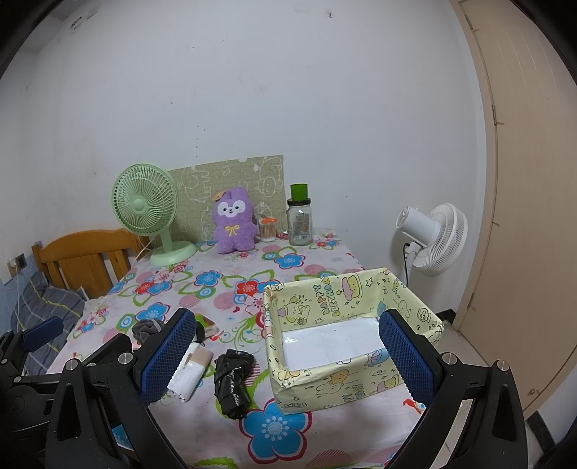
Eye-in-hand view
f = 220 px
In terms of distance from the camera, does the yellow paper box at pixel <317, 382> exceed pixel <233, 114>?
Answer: nope
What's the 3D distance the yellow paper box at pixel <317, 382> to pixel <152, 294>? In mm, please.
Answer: 467 mm
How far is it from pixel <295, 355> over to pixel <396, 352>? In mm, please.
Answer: 238 mm
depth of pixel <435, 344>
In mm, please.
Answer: 195 mm
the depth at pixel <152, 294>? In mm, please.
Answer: 472 mm
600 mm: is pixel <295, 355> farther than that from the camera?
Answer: nope
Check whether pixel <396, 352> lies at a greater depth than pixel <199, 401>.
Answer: nope
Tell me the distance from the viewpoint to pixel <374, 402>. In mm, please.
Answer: 209 mm
